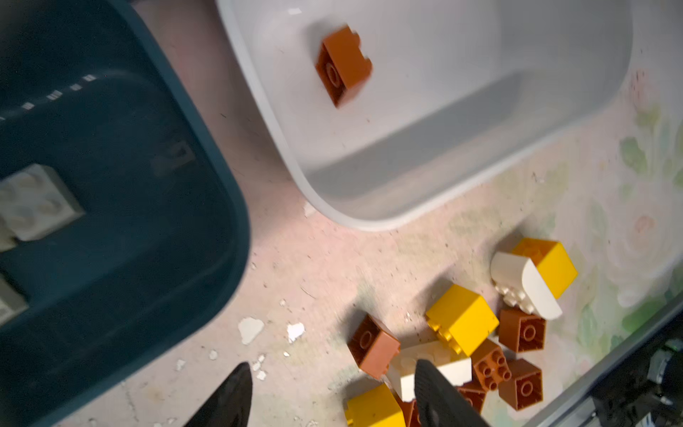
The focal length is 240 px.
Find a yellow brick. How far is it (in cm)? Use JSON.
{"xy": [461, 317], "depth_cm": 19.6}
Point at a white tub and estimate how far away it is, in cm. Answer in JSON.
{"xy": [489, 73], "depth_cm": 21.0}
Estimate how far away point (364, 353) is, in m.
0.196
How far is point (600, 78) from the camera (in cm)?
16.4
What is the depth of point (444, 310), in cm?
21.2
